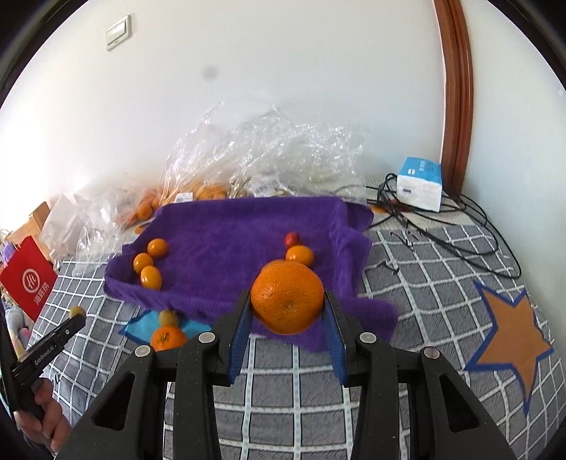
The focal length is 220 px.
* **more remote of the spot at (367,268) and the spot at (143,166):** the spot at (143,166)
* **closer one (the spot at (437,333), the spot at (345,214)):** the spot at (437,333)
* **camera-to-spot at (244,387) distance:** 16.2 centimetres
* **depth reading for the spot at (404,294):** 20.8 centimetres
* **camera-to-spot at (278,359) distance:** 18.4 centimetres
